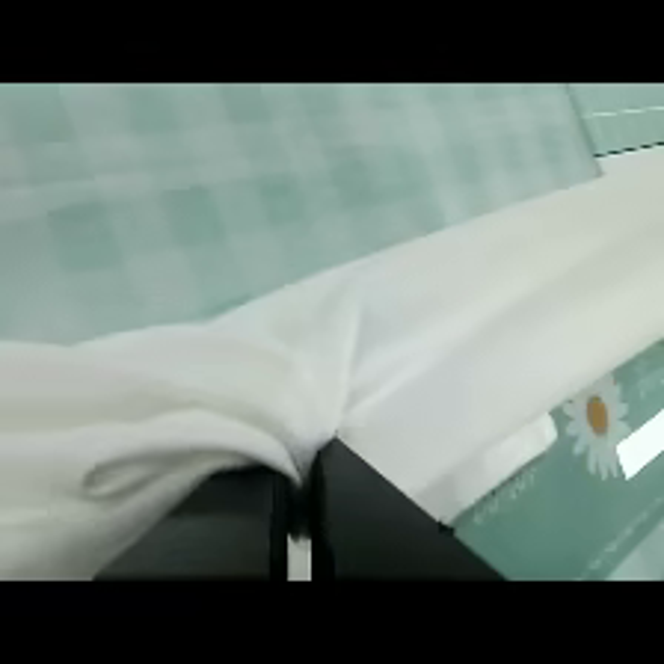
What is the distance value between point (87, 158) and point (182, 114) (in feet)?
0.269

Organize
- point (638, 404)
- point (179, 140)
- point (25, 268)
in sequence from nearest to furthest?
point (25, 268) → point (179, 140) → point (638, 404)

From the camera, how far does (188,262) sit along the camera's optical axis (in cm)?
46.2

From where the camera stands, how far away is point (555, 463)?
0.652 metres

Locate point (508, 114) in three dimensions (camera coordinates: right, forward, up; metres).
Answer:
(0.207, 0.739, 0.239)

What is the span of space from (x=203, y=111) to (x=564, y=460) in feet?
1.460

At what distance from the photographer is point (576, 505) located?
65.8 centimetres

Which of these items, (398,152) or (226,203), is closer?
(226,203)

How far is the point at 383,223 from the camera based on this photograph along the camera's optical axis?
59.4cm

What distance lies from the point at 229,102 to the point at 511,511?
39.8 centimetres

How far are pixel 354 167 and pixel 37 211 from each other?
0.266 m

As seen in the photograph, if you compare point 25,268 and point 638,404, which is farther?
point 638,404

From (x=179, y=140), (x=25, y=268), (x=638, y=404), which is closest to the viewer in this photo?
(x=25, y=268)

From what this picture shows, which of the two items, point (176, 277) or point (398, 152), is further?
point (398, 152)

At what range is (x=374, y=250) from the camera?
1.899 ft

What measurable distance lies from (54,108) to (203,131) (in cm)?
10.2

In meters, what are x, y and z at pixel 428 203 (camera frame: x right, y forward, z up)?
(0.107, 0.637, 0.126)

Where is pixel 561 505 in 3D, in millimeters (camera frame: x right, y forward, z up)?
(228, 644, -146)

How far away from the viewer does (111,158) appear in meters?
0.443

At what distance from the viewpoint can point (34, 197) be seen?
1.335 ft

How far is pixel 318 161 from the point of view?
0.554 m

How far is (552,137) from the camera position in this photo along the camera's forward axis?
0.785m

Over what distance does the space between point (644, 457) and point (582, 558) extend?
0.166m
